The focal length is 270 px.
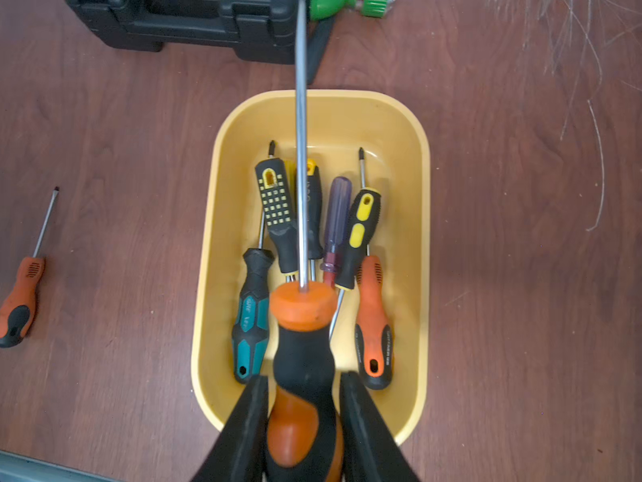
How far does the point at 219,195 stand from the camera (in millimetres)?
212

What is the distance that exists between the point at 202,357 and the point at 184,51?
1.010 feet

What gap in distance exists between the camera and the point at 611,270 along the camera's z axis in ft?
0.856

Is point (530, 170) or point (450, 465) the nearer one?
point (450, 465)

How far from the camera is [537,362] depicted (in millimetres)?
252

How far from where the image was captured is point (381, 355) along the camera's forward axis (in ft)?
0.724

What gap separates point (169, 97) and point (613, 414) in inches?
20.05

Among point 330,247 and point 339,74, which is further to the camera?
point 339,74

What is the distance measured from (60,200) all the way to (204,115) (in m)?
0.179

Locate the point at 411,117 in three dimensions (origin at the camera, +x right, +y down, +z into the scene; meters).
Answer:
(0.068, -0.088, 0.208)

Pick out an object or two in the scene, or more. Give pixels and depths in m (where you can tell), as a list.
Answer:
- yellow storage box (404, 166): 0.240 m
- large orange-and-black screwdriver (302, 346)
- small orange screwdriver (19, 300): 0.255 m

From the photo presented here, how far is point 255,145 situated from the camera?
251 millimetres

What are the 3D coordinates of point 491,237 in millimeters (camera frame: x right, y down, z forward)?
(161, -3, 265)

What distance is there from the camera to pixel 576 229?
0.265m

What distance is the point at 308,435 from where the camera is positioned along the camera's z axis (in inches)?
2.63

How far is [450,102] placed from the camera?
0.926ft

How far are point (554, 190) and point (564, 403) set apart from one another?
0.178 m

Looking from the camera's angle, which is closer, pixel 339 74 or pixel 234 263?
pixel 234 263
